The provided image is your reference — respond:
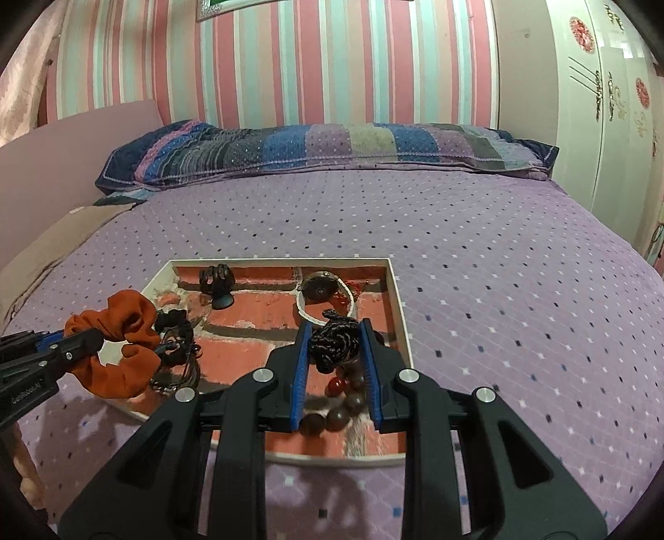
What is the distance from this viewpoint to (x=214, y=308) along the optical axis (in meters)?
0.306

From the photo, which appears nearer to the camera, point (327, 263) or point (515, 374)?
point (515, 374)

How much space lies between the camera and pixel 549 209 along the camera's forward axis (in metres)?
0.559

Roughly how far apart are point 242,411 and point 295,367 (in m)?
0.026

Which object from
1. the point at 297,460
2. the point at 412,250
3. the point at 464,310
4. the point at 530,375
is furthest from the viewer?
the point at 412,250

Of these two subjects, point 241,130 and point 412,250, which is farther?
point 241,130

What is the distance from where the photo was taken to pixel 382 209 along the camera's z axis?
0.547 metres

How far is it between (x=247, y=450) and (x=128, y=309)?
6.20 inches

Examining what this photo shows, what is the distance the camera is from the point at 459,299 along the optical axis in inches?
11.89

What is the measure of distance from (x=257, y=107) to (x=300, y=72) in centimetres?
34.1

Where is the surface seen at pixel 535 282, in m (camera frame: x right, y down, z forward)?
(0.322, 0.029, 0.311)

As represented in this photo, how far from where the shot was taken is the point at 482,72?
1.058 m

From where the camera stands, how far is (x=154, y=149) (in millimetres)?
981

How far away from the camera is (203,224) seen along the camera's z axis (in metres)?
0.550

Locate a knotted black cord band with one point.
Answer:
[334,343]

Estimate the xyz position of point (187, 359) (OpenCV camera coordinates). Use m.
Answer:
(-0.151, 0.100, 0.225)

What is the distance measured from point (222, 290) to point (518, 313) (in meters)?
0.389

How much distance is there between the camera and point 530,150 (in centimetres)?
87.9
